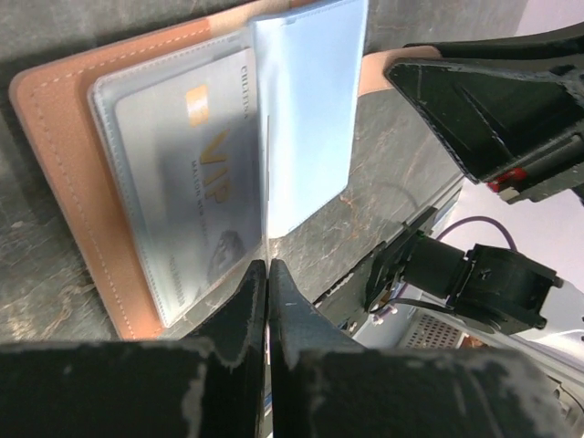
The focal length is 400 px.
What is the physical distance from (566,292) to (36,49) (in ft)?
1.54

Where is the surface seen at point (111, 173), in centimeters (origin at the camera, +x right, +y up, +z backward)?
(-4.8, 1.2, -10.2)

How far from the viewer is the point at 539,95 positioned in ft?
0.62

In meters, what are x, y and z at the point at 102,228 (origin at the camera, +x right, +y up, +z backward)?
(-0.053, -0.003, -0.107)

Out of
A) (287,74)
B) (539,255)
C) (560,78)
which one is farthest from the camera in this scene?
(539,255)

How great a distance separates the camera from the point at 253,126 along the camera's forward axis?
5.60 inches

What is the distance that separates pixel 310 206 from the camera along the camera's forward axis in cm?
19.7

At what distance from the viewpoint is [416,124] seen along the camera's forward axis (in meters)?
0.34

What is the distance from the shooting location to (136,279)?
12.5 cm

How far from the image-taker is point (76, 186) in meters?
0.10

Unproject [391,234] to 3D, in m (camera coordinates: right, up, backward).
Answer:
(0.106, -0.016, -0.428)

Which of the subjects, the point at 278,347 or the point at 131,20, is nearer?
the point at 278,347

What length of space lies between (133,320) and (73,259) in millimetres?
32

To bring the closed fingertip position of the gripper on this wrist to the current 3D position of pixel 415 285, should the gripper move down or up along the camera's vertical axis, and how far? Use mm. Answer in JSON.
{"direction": "down", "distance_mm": 59}

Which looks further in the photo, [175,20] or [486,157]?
[486,157]

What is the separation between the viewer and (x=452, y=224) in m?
0.76

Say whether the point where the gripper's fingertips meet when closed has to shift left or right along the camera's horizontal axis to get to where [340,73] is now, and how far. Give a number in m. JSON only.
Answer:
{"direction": "right", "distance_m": 0.030}

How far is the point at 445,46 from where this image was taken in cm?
21.8

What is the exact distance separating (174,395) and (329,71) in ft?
0.50

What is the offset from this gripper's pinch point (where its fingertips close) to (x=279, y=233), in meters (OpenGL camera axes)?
(0.003, 0.012, -0.036)

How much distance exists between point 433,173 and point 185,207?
0.42 m

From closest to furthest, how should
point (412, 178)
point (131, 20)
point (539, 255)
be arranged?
point (131, 20) → point (412, 178) → point (539, 255)

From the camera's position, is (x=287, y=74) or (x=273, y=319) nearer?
(x=273, y=319)

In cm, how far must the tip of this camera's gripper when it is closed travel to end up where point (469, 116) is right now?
14.1

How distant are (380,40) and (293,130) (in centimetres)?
10.3

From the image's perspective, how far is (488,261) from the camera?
428 mm

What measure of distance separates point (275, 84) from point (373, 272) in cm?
30.2
